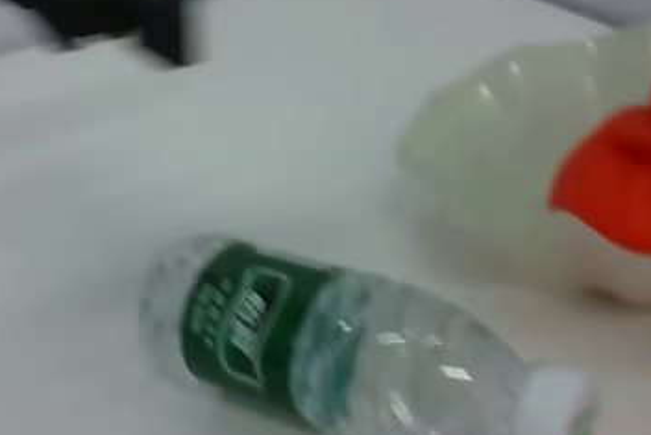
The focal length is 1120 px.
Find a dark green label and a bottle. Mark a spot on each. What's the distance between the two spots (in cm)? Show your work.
Dark green label: at (250, 300), depth ≈ 41.5 cm
Bottle: at (374, 361), depth ≈ 39.0 cm
Offset in the image plane ≈ 4.8 cm
Depth offset = 41.5 − 39.0 = 2.5 cm
Distance = √(offset in the image plane² + depth offset²) = √(4.8² + 2.5²) = 5.4 cm
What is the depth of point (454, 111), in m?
0.552
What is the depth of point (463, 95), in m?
0.559
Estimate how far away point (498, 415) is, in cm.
37.5
